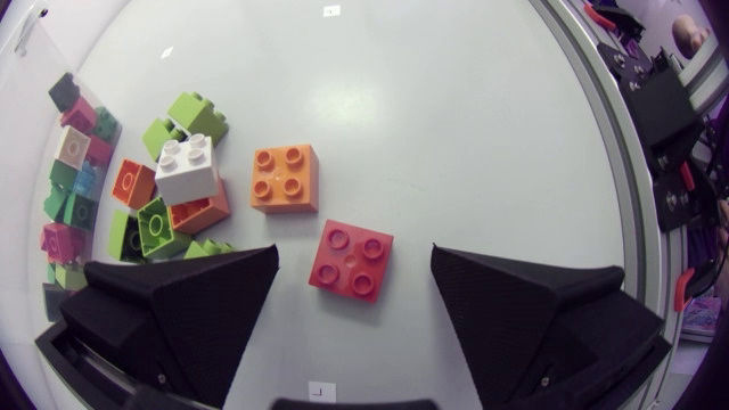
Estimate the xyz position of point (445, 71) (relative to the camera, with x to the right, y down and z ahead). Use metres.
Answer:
(0.064, -0.080, 0.160)

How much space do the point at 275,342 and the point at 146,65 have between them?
1.064 feet

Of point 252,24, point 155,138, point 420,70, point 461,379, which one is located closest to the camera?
point 461,379

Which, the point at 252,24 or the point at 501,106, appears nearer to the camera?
the point at 501,106

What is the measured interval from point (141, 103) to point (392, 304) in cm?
28.6

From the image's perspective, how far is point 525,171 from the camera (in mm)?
134

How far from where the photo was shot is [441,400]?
3.88 inches

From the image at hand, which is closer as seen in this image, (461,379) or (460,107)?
(461,379)

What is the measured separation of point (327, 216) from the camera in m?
0.137

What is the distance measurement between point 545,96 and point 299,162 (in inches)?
7.22

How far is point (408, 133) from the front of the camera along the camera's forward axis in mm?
147

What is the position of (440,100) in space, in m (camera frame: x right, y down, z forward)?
(0.055, -0.054, 0.153)

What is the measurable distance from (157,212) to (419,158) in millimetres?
167

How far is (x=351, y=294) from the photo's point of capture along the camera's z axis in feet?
0.345

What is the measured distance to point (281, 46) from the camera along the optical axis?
183 mm

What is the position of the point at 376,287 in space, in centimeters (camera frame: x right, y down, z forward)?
(1.0, 4.4, 10.6)

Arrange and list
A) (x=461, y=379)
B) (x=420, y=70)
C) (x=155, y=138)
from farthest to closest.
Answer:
1. (x=420, y=70)
2. (x=155, y=138)
3. (x=461, y=379)

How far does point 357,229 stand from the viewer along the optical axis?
0.374 feet

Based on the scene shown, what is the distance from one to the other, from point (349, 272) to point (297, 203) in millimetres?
40

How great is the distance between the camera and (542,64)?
6.25 inches

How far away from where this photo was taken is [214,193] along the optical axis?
0.122 m
